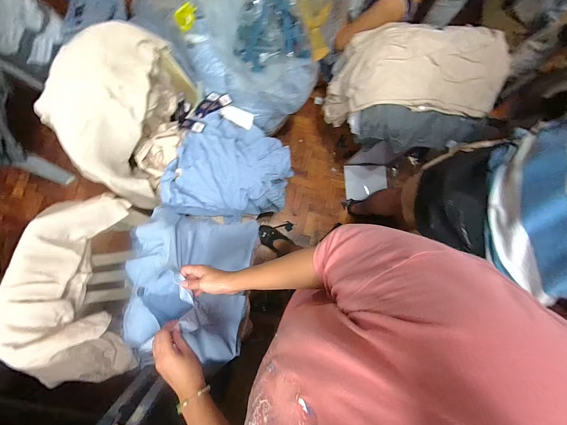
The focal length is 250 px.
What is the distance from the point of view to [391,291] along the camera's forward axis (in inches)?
7.57

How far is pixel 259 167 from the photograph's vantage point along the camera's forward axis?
2.969ft

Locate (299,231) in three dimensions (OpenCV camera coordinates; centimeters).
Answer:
(9.1, 10.7, 143.4)

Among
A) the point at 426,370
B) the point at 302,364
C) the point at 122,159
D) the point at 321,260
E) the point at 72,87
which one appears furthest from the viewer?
the point at 122,159

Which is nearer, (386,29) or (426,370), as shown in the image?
(426,370)

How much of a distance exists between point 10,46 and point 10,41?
22mm

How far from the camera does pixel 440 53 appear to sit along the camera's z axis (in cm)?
91.0

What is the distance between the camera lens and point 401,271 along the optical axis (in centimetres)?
19.9

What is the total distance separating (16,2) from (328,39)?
1.35 meters

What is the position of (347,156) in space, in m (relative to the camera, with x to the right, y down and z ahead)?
(0.378, -0.332, 1.485)

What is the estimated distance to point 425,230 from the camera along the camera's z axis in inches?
23.00

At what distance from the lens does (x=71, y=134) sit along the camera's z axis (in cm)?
56.7

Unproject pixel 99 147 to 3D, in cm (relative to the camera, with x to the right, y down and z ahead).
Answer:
(-45.0, -15.8, 61.3)

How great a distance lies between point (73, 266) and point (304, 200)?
42.60 inches

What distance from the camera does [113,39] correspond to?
0.58m

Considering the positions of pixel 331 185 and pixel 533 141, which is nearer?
pixel 533 141

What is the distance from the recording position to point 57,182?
50.43 inches

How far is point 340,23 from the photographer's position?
41.02 inches

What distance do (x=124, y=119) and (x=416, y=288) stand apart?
740 millimetres

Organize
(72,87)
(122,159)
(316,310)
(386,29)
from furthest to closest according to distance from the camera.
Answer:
(386,29)
(122,159)
(72,87)
(316,310)

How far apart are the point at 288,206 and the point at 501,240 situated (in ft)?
3.42

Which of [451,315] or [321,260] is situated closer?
[451,315]

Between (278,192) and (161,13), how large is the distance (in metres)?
1.08
